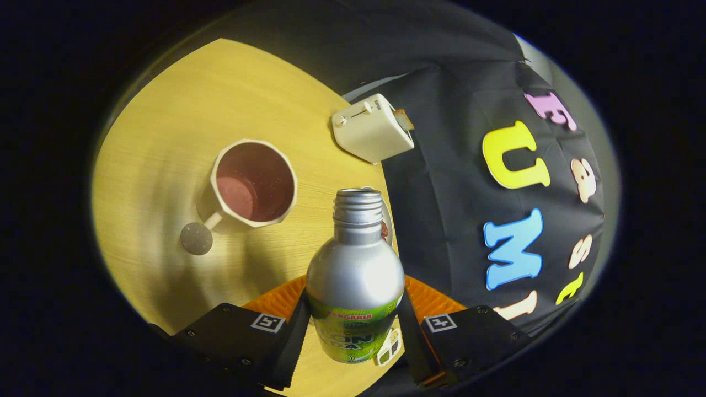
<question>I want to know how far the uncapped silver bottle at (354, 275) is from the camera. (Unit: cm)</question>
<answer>Roughly 8.9cm</answer>
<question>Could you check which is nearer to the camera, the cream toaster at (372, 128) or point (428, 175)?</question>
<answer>The cream toaster at (372, 128)</answer>
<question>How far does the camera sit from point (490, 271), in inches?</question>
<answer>Roughly 20.9in</answer>
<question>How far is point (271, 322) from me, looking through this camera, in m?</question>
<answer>Roughly 0.065m</answer>
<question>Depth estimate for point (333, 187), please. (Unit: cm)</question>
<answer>Roughly 39.0cm</answer>
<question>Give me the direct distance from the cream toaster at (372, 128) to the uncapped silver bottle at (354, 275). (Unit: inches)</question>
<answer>Roughly 15.3in</answer>
